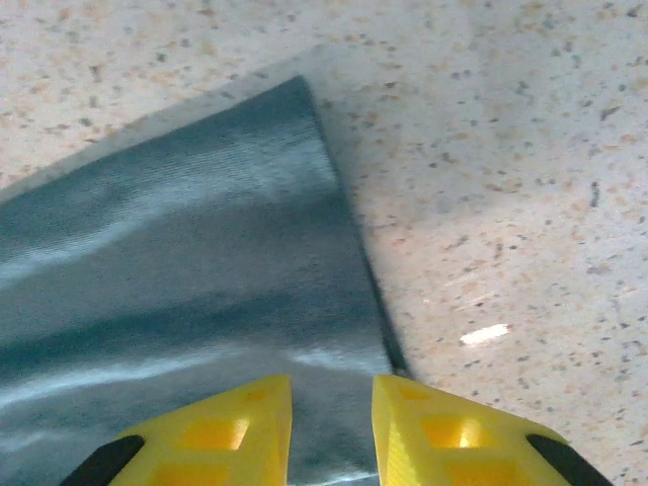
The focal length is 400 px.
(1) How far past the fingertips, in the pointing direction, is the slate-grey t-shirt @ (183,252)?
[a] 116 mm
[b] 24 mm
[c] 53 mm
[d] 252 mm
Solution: [c] 53 mm
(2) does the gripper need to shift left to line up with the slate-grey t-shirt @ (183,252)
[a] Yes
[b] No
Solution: [a] Yes
